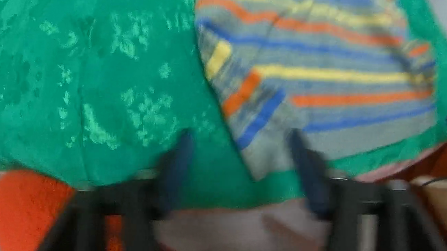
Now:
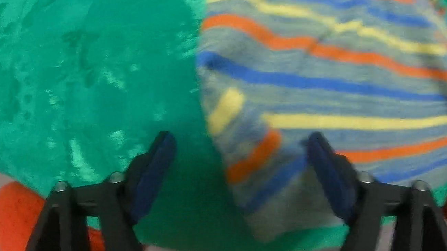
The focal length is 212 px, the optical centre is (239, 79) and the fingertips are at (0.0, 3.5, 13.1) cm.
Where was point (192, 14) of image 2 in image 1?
[185, 0]
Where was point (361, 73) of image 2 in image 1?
[317, 38]
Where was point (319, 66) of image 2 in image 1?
[282, 33]
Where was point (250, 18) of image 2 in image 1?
[229, 0]
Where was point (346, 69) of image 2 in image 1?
[304, 35]
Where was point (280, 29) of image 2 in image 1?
[251, 9]
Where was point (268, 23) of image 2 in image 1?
[242, 5]
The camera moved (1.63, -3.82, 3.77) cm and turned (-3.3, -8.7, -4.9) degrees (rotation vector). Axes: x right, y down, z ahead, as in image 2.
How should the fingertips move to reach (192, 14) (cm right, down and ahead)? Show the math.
Same point in image 1: (185, 0)
Lens distortion: too large to triangulate
Estimated depth: about 13.7 cm
Right of the camera: about -3.2 cm
Down from the camera: about -4.4 cm
Offset = (right, down, depth) - fingertips = (-3.2, -4.4, 13.7) - (0.0, 3.5, 13.1) = (-3.2, -7.9, 0.6) cm
Is that point where the fingertips would close? no
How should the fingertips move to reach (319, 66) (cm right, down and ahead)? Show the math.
Same point in image 1: (282, 33)
Lens distortion: small
With the camera's turn undone = (282, 33) rotated by (3.3, 8.7, 4.9) degrees = (322, 23)
Shift in y = 23 - 66 = -43 px
Pixels from centre = 23 - 79 = -56 px
Depth = (focal length * move down - pixels from centre * move ahead) / shift = (212 * (-3.82) - (-56) * 3.77) / (-43) = (-809.84 - (-211.12)) / (-43) = -598.72 / (-43) = 13.9 cm
Right of the camera: about 5.5 cm
Down from the camera: about -0.9 cm
Offset = (right, down, depth) - fingertips = (5.5, -0.9, 13.9) - (0.0, 3.5, 13.1) = (5.5, -4.4, 0.8) cm
Is that point where the fingertips would close? no
